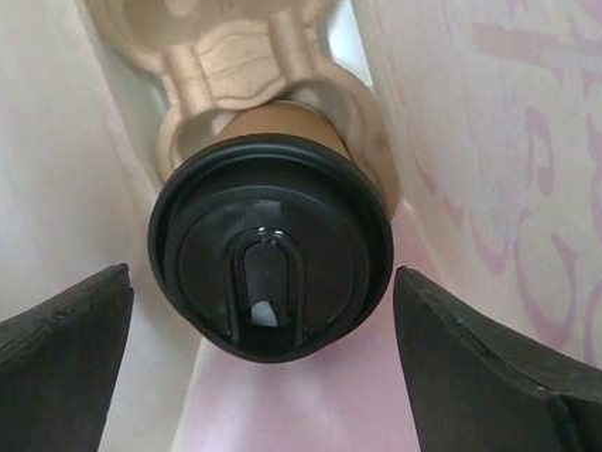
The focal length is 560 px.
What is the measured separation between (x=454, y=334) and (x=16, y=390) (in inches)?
2.86

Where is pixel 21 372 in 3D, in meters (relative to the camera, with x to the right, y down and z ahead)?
(-0.045, 0.023, 0.087)

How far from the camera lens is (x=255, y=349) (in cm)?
15.3

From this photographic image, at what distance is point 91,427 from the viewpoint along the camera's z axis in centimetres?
11.8

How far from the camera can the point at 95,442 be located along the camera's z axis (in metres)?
0.122

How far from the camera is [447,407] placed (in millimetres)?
103

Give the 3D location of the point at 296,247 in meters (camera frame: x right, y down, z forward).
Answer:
(-0.001, 0.005, 0.141)

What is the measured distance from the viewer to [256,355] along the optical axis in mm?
153

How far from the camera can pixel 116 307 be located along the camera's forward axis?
135 millimetres

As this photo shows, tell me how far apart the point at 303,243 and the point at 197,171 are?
0.035 meters

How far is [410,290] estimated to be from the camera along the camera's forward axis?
131mm

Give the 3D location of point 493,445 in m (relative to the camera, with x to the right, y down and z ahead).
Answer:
(0.027, 0.031, 0.081)

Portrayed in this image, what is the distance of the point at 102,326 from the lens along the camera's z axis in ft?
0.411

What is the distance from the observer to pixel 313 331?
0.152 meters

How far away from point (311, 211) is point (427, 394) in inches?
1.97
